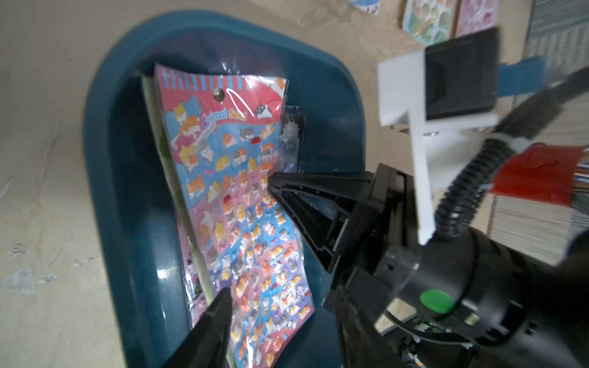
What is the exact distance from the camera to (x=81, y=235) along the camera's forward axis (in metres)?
0.139

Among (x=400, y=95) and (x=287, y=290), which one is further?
(x=287, y=290)

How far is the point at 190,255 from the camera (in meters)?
0.164

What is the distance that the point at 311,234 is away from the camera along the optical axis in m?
0.163

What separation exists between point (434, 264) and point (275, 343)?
0.165 meters

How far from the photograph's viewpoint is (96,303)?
0.487 ft

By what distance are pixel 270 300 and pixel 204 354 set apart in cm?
14.1

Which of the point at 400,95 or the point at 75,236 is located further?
the point at 75,236

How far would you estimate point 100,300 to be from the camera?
0.489 ft

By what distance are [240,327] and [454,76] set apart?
20.3 centimetres

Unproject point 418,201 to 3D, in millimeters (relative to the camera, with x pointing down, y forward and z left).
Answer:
(11, 105, -68)

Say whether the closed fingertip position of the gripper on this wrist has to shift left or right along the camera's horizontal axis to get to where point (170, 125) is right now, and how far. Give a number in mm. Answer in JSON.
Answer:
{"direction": "left", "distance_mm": 64}

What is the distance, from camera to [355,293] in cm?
11.3

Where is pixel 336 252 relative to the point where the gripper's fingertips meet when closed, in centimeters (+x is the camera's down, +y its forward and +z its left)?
(-0.2, 4.7, -3.6)

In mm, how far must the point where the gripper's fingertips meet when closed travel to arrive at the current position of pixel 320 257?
70

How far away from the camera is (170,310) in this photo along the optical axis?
16.7 centimetres

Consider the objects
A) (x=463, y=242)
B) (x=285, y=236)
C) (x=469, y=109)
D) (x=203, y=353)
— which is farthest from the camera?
(x=285, y=236)

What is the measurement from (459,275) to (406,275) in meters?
0.039

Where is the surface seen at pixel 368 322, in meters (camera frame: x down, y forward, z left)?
(0.046, 0.070, -0.029)

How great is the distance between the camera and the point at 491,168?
96mm

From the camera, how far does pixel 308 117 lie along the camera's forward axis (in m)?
0.191

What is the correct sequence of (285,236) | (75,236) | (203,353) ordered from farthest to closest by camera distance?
(285,236)
(75,236)
(203,353)

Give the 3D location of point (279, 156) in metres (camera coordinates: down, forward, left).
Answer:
(-0.018, 0.186, 0.004)

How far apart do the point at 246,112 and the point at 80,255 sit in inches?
5.78

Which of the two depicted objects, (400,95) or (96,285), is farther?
(96,285)

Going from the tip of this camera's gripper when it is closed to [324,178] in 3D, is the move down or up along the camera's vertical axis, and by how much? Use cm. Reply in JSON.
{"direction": "up", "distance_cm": 5.1}

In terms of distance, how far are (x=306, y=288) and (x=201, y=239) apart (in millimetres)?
138
